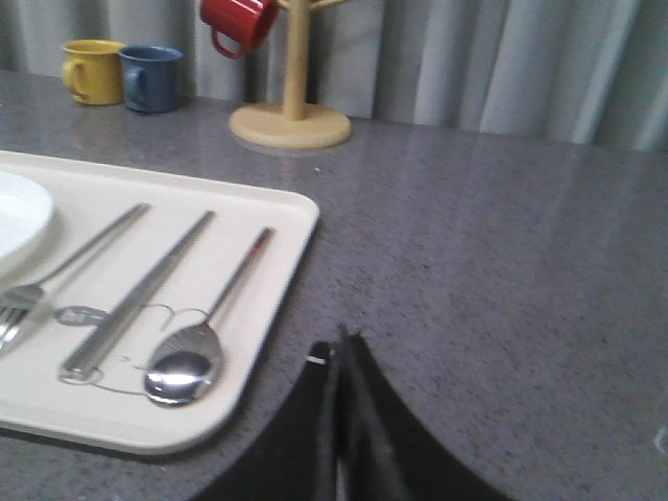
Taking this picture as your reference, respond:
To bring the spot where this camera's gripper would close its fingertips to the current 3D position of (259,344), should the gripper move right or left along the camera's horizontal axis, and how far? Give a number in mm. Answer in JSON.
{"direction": "left", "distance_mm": 42}

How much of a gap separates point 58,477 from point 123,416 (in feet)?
0.118

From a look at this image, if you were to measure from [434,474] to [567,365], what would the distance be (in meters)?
0.273

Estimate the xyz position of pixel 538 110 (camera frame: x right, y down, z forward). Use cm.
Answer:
(26.7, -16.6, 66.8)

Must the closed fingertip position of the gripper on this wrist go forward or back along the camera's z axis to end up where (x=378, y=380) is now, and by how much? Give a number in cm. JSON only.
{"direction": "back", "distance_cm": 2.4}

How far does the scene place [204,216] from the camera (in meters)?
0.415

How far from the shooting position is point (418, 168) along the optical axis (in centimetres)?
55.0

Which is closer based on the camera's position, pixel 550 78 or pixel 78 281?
pixel 78 281

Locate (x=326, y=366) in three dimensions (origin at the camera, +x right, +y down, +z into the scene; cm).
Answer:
(-0.1, 2.4, 9.8)

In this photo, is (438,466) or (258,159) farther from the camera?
(258,159)

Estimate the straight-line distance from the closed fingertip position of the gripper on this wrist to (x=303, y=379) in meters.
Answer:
0.025

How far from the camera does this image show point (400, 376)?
284 mm

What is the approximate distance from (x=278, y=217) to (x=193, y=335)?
16.3 cm

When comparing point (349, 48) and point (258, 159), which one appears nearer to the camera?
point (258, 159)

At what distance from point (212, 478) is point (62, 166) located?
0.350 metres

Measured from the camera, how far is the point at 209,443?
9.41 inches

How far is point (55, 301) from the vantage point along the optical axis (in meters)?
0.316

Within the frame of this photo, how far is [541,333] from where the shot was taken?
12.86 inches

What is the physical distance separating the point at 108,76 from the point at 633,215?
600mm

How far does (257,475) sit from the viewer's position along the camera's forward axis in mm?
66

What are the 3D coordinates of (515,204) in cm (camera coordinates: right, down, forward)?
(17.5, -3.3, 49.1)

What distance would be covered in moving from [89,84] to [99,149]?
0.156 meters

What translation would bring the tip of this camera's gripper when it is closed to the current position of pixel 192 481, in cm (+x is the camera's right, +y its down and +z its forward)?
(-6.2, 7.2, 10.5)

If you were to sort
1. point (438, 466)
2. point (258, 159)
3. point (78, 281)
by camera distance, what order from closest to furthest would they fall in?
point (438, 466) < point (78, 281) < point (258, 159)

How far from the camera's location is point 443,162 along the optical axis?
57.1cm

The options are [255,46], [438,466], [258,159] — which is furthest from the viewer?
[255,46]

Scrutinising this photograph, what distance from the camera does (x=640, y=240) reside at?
447 mm
